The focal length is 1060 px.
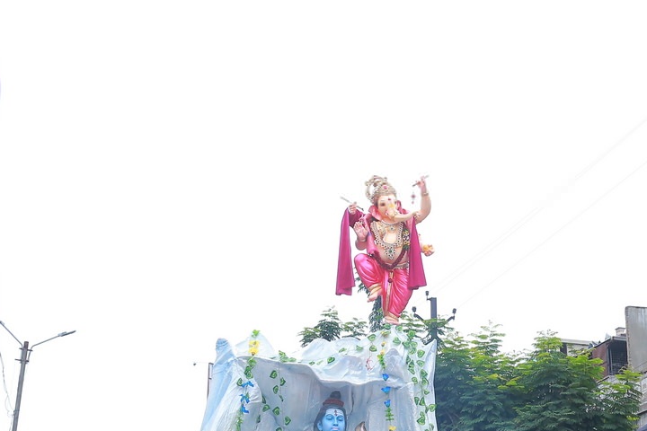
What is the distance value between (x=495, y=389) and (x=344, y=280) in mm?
5030

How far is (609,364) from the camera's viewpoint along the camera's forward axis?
27.9 meters

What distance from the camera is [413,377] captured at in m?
13.6

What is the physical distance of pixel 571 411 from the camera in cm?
1854

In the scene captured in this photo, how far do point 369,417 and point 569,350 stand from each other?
20455 millimetres

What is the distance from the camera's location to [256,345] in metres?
13.0

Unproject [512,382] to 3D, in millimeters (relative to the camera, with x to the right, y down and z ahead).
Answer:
(3485, 3067, 19229)

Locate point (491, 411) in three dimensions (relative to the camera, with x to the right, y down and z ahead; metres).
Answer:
(3.04, 3.53, 18.82)

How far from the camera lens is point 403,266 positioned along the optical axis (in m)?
15.4

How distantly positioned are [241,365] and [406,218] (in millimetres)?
4076

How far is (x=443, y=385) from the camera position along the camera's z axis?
19.5 metres

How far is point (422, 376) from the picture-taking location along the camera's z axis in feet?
45.0

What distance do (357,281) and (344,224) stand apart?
910mm

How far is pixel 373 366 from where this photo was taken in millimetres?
13496

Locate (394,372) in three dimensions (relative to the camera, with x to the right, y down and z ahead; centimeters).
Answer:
(93, 204, 1365)

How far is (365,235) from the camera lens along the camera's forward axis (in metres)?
15.6

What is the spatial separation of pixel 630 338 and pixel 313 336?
8182mm
